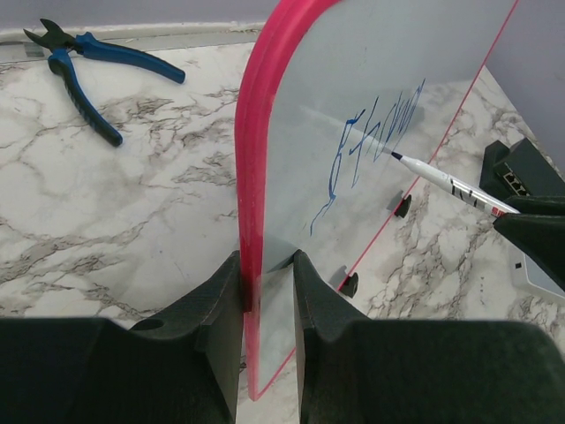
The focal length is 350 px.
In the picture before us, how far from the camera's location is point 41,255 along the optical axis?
0.281m

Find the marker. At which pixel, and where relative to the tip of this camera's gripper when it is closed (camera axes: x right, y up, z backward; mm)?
(441,181), offset (100, 39, -56)

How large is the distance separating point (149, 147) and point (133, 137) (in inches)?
0.71

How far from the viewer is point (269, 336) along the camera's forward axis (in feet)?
0.603

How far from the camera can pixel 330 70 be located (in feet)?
0.314

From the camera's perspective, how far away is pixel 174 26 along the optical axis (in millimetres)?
432

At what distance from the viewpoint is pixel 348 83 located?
0.109 metres

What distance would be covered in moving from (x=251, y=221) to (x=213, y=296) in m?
0.024

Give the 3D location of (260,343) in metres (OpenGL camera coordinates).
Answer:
(-0.013, -0.065, -0.178)

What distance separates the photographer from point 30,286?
270mm

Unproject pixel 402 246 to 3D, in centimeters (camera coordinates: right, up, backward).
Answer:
(14.8, -3.8, -44.0)

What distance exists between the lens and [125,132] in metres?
0.351

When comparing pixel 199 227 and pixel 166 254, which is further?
pixel 199 227

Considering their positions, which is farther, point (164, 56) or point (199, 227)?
point (164, 56)

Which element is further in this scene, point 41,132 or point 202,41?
point 202,41

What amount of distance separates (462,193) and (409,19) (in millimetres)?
115

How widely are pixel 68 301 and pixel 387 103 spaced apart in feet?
0.919

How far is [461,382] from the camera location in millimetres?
31
